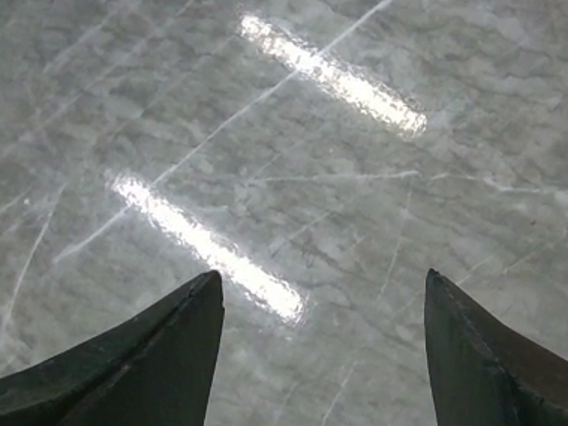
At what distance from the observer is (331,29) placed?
316 mm

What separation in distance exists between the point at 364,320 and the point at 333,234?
0.047 meters

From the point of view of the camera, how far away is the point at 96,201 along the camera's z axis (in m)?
0.363

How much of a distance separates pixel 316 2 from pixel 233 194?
0.114 m

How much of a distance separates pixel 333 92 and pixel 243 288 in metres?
0.117

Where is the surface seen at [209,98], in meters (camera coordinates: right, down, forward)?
(-0.042, -0.065, 0.340)

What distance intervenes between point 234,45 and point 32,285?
0.629 ft

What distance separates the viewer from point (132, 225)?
0.353m

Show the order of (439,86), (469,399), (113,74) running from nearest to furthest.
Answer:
(469,399), (439,86), (113,74)

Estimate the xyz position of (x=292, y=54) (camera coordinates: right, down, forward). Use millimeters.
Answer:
(5, -86, 323)

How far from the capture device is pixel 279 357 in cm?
31.6

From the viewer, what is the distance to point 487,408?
7.9cm

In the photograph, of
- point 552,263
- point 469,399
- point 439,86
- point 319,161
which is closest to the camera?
point 469,399

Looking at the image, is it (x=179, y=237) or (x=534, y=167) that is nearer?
(x=534, y=167)

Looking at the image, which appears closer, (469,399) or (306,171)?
(469,399)

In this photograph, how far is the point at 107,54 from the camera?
36.7 centimetres

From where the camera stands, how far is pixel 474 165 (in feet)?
0.936

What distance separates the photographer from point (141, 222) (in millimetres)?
351

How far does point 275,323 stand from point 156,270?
78mm

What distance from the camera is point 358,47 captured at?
1.018ft

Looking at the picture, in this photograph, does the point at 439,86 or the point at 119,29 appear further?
the point at 119,29

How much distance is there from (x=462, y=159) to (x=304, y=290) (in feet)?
0.347

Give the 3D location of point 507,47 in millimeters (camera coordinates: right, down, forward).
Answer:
(111, -82, 283)
